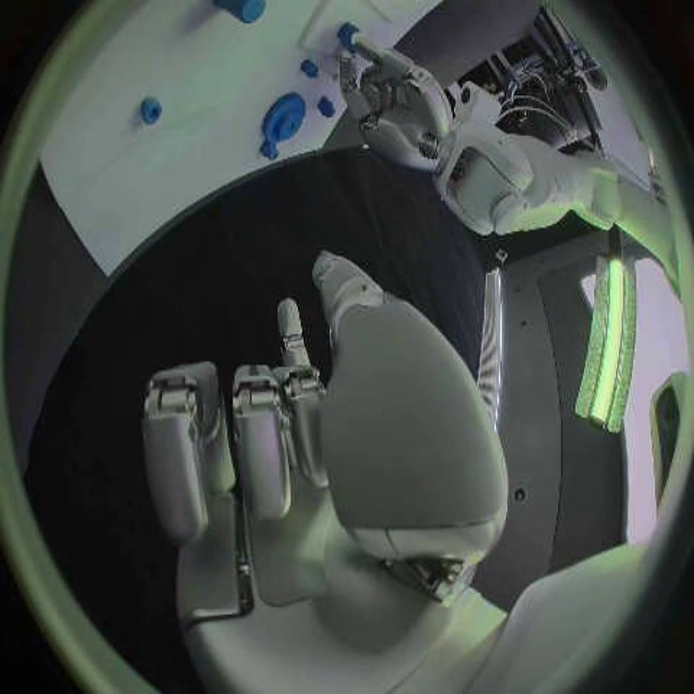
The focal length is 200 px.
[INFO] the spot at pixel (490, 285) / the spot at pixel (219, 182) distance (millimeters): 2755
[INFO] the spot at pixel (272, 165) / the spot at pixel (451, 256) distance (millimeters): 1628
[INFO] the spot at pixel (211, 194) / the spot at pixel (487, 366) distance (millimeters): 1941
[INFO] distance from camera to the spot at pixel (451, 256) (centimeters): 144
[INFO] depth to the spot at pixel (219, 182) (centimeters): 18
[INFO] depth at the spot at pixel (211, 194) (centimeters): 19
